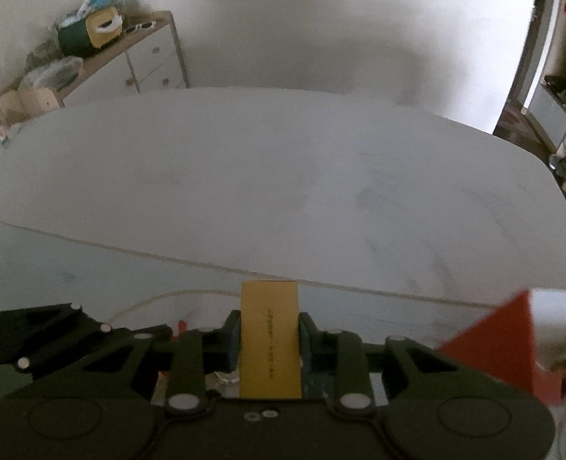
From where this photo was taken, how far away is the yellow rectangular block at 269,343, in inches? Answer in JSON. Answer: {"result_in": 4.8}
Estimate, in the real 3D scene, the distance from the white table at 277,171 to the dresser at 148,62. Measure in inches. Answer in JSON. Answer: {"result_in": 32.0}
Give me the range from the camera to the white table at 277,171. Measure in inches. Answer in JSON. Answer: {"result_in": 12.2}
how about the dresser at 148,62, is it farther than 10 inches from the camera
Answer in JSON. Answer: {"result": true}
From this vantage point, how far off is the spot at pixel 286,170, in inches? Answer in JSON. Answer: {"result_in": 12.2}
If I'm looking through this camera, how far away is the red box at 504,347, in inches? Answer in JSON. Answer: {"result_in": 4.5}
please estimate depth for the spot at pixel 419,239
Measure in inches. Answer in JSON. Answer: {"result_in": 10.0}
